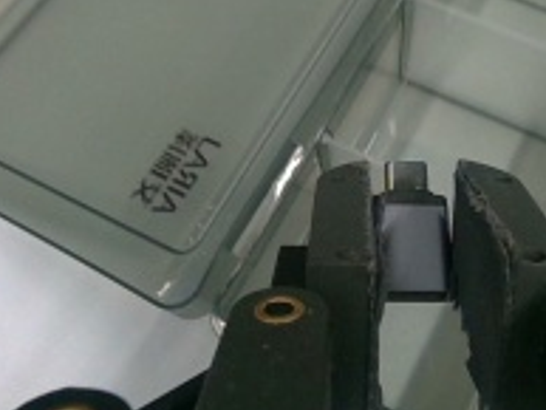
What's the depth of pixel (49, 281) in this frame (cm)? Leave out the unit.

19.2

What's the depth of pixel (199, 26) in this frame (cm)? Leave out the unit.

21.3

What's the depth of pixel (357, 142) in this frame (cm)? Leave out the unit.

19.1

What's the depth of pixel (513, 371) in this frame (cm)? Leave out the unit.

7.3

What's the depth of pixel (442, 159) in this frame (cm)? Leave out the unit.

18.5

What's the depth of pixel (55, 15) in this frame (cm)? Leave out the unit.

22.3

